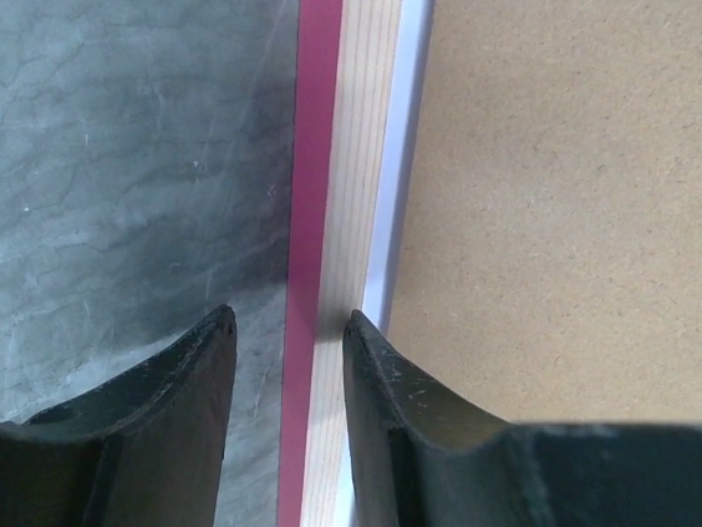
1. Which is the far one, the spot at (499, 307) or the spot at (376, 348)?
spot at (499, 307)
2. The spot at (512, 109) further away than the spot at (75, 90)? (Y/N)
Y
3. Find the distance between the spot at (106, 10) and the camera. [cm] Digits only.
10.1
